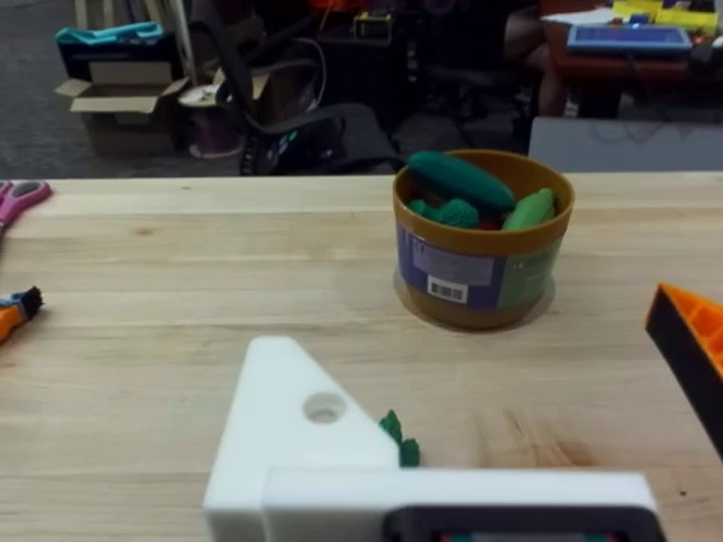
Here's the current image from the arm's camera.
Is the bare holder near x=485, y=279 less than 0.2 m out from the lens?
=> No
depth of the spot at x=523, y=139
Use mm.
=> About 2709 mm
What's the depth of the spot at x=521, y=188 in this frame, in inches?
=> About 18.4 in
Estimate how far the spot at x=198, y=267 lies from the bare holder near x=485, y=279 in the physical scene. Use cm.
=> About 27.7 cm
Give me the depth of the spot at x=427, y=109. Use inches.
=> About 128.7 in
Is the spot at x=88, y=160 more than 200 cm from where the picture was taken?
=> Yes
